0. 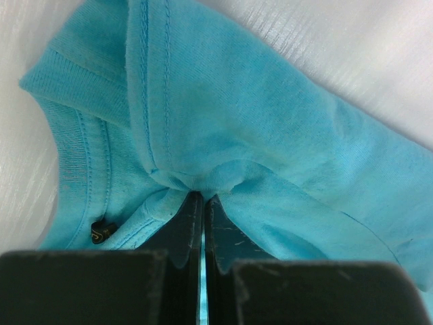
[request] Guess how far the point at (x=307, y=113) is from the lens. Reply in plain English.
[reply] Looks like 125 mm.
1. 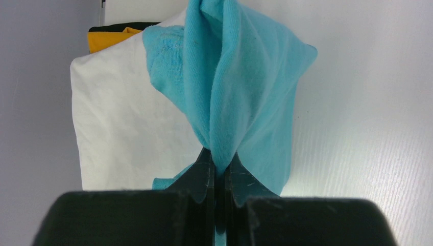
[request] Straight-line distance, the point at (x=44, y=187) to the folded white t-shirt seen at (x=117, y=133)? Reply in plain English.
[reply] approx 217 mm
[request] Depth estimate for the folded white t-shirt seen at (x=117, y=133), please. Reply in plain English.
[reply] It's roughly 303 mm from the lens.
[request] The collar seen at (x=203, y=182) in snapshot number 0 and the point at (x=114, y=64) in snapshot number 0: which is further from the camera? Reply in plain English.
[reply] I'd go with the collar seen at (x=203, y=182) in snapshot number 0.
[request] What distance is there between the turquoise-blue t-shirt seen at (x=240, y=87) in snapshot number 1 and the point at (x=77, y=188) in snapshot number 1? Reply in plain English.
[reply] Approximately 479 mm.
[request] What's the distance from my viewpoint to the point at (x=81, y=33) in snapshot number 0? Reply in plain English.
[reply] I'd say 99 mm.
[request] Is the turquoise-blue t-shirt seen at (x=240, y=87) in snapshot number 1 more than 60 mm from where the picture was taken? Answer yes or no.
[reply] Yes.
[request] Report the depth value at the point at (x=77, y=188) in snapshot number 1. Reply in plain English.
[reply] The depth is 451 mm.
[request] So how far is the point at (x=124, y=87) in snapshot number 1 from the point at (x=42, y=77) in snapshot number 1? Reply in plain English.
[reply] My estimate is 171 mm.
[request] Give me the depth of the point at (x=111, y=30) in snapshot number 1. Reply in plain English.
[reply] Roughly 349 mm from the viewpoint.
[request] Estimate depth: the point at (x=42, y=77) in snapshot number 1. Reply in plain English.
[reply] Roughly 357 mm from the viewpoint.
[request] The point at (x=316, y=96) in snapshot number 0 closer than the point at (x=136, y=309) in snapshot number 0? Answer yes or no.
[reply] No.
